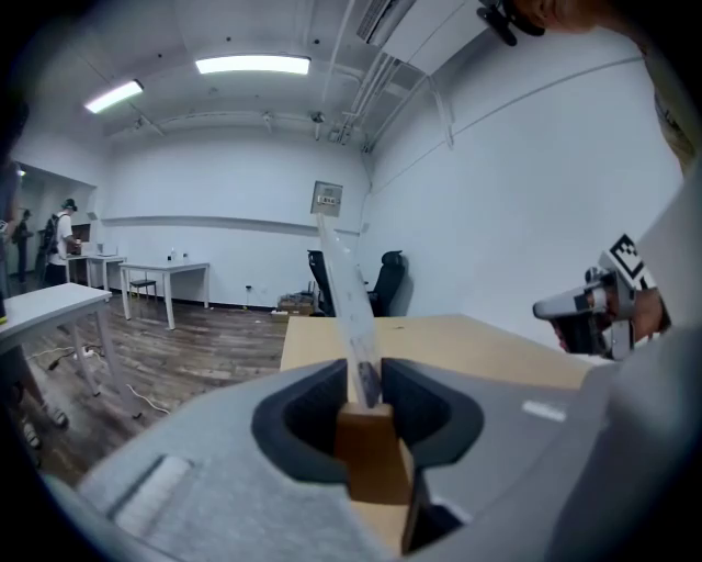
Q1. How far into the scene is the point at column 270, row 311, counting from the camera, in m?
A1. 2.424 m

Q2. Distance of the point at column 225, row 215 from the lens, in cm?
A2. 194.4 cm

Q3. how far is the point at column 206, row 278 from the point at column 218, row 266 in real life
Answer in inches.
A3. 10.9 in

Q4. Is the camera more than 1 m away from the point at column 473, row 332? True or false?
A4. false

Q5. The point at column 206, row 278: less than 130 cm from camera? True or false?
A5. false

